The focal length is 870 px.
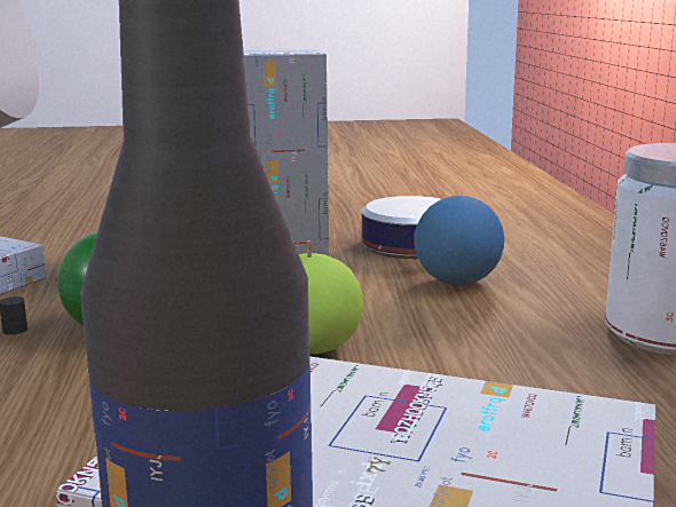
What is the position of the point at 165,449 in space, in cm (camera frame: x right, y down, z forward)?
(-4.3, 4.9, 21.5)

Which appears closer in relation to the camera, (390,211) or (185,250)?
(185,250)

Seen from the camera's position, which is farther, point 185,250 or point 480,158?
point 480,158

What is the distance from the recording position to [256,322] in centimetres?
21.1

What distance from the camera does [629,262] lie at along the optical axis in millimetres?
520

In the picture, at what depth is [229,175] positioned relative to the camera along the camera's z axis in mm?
210

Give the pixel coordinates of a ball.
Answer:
(458,239)

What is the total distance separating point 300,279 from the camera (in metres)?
0.226

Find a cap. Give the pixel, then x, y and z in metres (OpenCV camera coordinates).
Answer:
(13,315), at (-0.209, 0.040, 0.559)

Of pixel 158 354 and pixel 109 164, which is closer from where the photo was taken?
pixel 158 354

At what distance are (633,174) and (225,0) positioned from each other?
0.370 meters

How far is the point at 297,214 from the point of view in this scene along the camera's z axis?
0.636m

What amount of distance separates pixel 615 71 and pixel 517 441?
2.608 feet

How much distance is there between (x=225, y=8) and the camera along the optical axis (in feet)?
0.671

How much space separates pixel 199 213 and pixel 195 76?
0.106 feet

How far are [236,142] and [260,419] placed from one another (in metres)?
0.070

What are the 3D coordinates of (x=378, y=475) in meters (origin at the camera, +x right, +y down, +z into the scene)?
(0.017, 0.093, 0.363)

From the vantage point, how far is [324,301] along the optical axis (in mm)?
497

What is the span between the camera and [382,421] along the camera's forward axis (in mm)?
409
